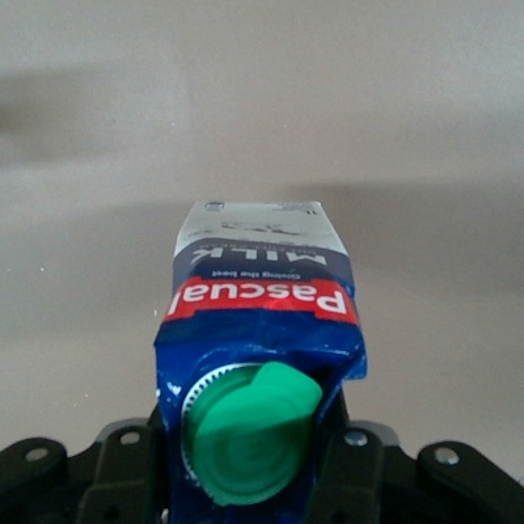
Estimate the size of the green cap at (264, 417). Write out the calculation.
Actual size: about 3.5 cm
Opposite edges: (199, 483), (306, 376)
Size in the image = sqrt((306 - 199)^2 + (483 - 376)^2) = 151 px
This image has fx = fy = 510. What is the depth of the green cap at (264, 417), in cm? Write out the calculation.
Distance from the camera = focal length * actual size / size in the image = 510 * 3.5 / 151 = 11.8 cm
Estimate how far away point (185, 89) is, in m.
0.421
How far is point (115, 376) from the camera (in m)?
0.476
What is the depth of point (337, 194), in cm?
44.1
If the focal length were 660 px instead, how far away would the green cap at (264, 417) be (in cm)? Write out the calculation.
Distance from the camera = focal length * actual size / size in the image = 660 * 3.5 / 151 = 15.3 cm
